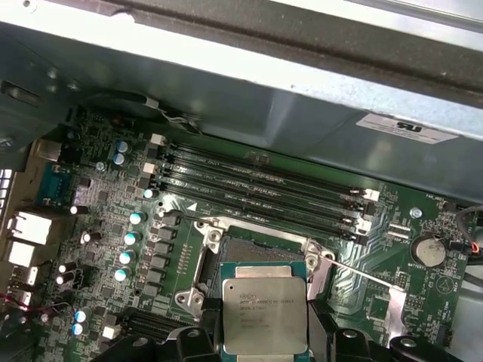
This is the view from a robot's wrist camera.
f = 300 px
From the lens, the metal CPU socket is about 0.149 m away.
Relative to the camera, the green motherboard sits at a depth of 0.199 m.
